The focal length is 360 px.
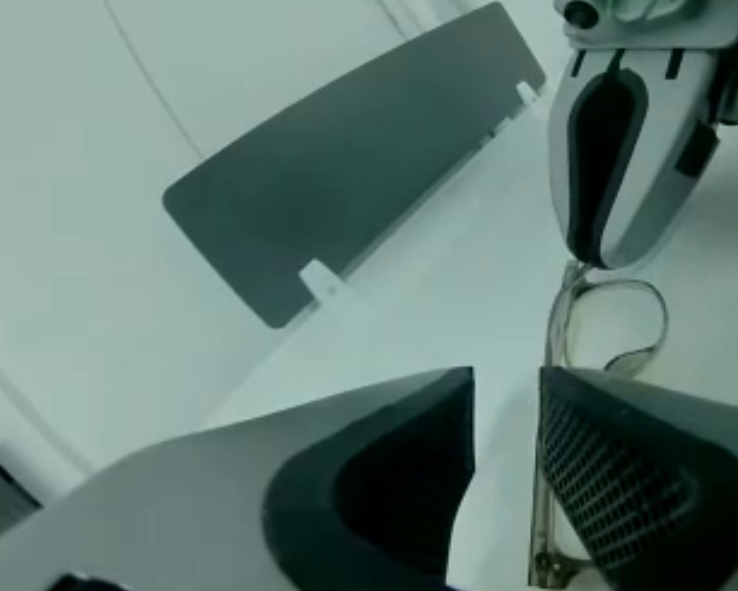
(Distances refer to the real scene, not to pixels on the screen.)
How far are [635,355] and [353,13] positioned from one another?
85.3 centimetres

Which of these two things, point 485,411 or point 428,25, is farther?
point 428,25

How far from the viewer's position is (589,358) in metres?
0.16

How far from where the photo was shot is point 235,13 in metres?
0.59

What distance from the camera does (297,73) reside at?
0.65 m

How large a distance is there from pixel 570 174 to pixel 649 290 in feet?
0.25

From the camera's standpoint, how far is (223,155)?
1.645 feet

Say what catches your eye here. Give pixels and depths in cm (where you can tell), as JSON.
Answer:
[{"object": "glasses", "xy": [543, 481]}, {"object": "dark divider panel", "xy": [362, 153], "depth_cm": 57.3}]

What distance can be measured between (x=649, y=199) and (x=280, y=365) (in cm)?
47.8

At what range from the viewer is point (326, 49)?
662mm

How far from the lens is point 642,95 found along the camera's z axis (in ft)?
0.35

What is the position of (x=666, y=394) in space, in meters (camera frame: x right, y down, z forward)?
(0.067, 0.028, 0.069)

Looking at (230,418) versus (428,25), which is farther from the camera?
(428,25)

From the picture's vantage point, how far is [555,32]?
26.79 inches

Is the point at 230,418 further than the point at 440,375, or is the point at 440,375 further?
the point at 230,418

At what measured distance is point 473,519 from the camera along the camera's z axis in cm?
15.2

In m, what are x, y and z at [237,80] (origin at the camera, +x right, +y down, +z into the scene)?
(-0.262, -0.366, 0.612)

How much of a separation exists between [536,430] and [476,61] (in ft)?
2.46
